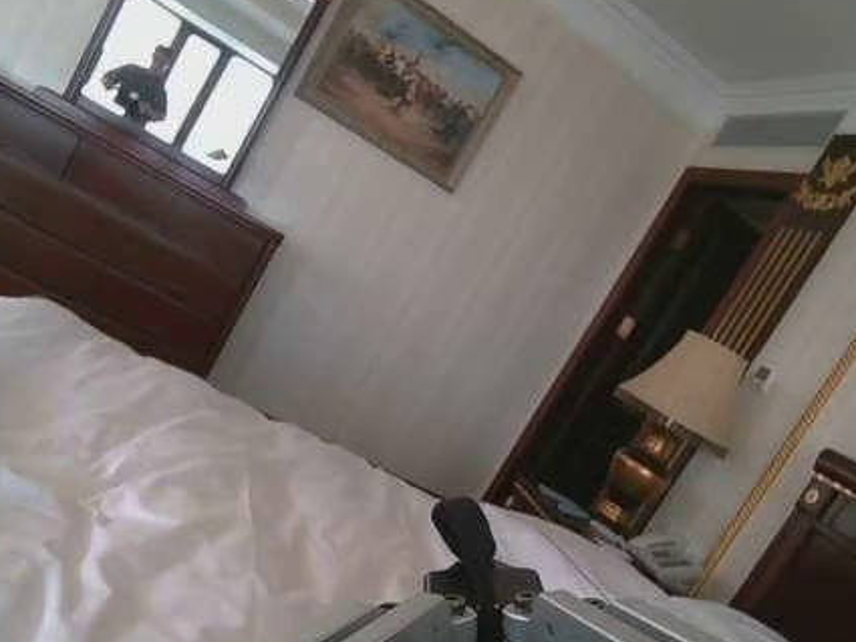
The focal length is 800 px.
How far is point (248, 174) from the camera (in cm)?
330.6
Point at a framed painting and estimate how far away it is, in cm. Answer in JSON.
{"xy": [395, 73], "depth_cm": 332.2}
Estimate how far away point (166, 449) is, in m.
1.14
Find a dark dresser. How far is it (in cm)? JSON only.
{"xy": [37, 198], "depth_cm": 269.7}
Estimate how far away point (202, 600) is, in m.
0.83
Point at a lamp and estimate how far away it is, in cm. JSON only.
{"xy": [691, 385], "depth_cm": 257.6}
